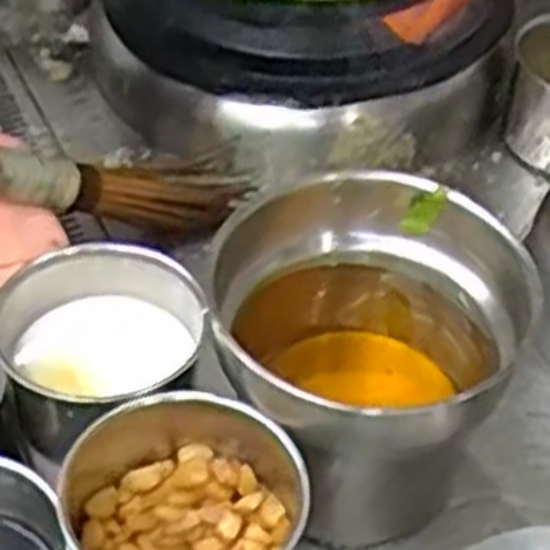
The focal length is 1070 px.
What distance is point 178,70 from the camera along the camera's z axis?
1117 millimetres

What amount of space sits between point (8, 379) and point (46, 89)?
0.522m

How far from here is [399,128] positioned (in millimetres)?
1118

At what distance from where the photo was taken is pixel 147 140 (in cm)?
115.7

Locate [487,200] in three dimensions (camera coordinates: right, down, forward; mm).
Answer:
(224, -79, 1121)

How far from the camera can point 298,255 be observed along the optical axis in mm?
829

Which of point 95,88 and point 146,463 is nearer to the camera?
point 146,463

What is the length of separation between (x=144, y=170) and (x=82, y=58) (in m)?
0.220

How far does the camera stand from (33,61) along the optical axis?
1.201 meters

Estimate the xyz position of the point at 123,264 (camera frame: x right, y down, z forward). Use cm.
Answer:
(-11.7, -0.8, 82.9)

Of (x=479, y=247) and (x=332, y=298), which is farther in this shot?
(x=332, y=298)

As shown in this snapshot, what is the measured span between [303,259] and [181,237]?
28.3cm

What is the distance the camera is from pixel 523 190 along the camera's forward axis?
1.145 metres

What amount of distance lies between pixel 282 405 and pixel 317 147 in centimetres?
45.2

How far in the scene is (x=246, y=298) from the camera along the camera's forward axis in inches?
32.97

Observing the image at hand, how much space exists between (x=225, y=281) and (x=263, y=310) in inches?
3.11

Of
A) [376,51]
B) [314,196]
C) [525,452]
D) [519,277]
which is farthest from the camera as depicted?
[376,51]

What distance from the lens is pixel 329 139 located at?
1109 mm

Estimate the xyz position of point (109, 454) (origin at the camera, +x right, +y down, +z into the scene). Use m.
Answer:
(-0.115, 0.126, 0.744)

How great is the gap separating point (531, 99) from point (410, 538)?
1.776 ft

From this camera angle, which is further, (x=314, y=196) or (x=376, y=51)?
(x=376, y=51)

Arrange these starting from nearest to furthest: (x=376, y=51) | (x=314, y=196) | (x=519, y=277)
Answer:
(x=519, y=277) → (x=314, y=196) → (x=376, y=51)

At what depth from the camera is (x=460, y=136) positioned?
1.187 meters
